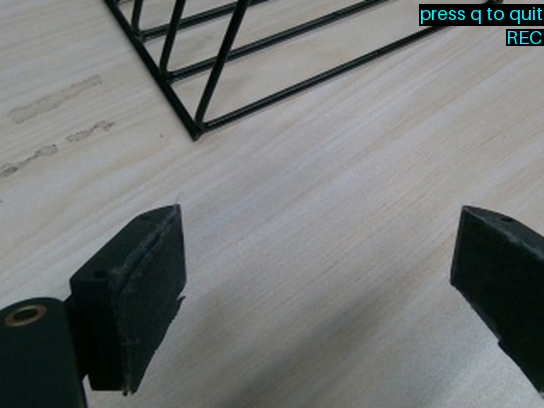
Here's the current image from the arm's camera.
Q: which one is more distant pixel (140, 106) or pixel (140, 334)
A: Pixel (140, 106), by depth.
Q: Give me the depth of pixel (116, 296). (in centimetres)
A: Roughly 6.5 cm from the viewpoint.
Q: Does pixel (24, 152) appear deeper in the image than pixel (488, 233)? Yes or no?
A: yes
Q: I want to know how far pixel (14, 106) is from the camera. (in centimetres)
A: Somewhere near 16.1 cm.
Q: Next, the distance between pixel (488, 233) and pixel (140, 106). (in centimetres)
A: Roughly 14.4 cm in a straight line.
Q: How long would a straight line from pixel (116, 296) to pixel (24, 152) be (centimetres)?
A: Around 11.8 cm, point to point.
